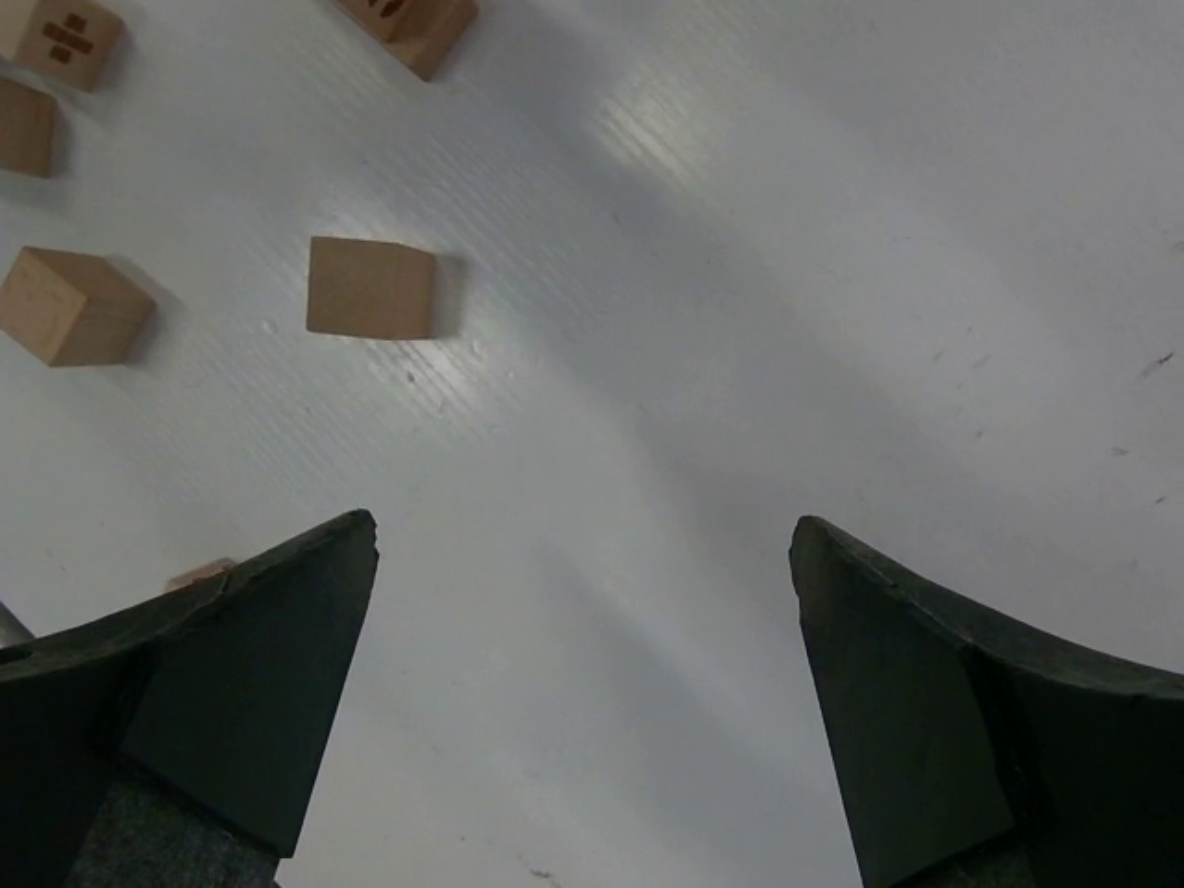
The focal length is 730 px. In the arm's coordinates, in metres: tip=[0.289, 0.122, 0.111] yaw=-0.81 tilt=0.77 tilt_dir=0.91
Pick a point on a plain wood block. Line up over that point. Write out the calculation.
Plain wood block: pixel (433, 26)
Where the gripper would land: (638, 458)
Offset right in the image ≈ -0.063 m
Offset up in the image ≈ 0.137 m
Image right, in the arm's axes = (cos(yaw), sin(yaw)) = (cos(-0.81), sin(-0.81)) = (0.689, -0.724)
Image up, in the arm's axes = (-sin(yaw), cos(yaw)) = (0.724, 0.689)
Move = offset right × image right + offset up × image up = -0.063 × (0.689, -0.724) + 0.137 × (0.724, 0.689) = (0.056, 0.140) m
Target = tip + move = (0.289, 0.122) + (0.056, 0.140) = (0.345, 0.262) m
Length of the move = √(0.056² + 0.140²) = 0.151 m
Lined up to begin with (within 0.02 m)? 0.151 ≥ 0.02, so no
